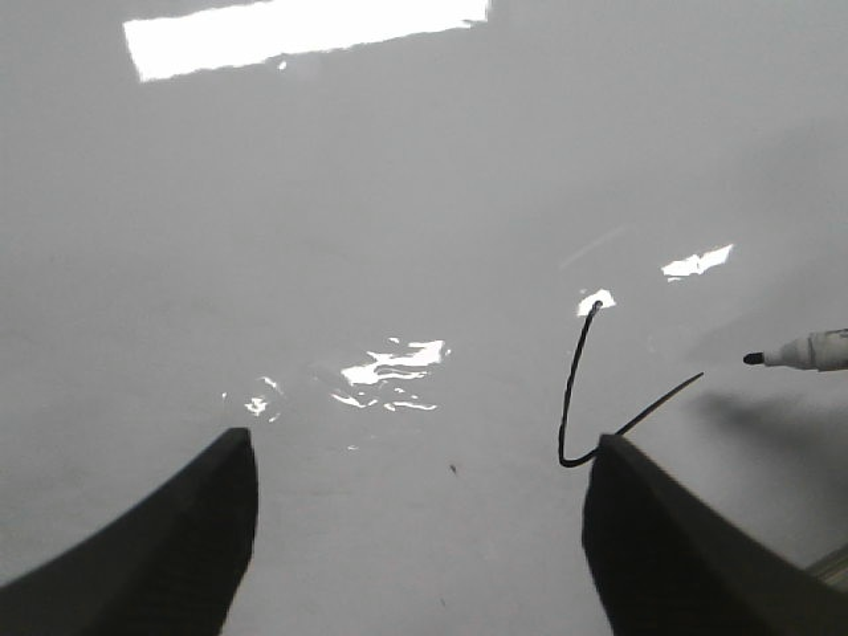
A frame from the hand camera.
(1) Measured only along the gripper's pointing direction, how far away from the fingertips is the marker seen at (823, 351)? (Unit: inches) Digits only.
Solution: 4.4
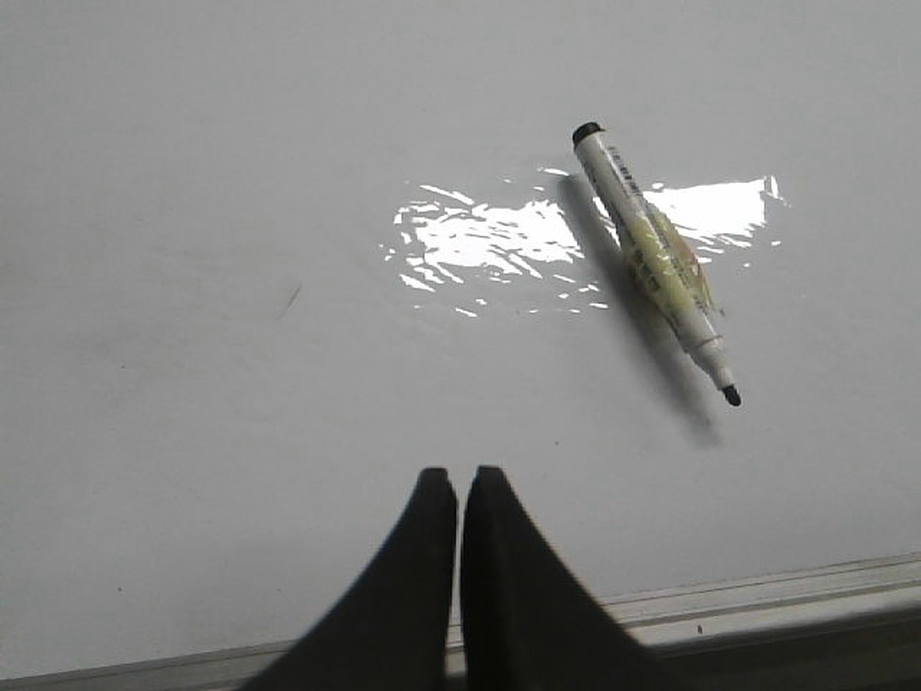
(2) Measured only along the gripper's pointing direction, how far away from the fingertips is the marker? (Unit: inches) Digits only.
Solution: 6.5
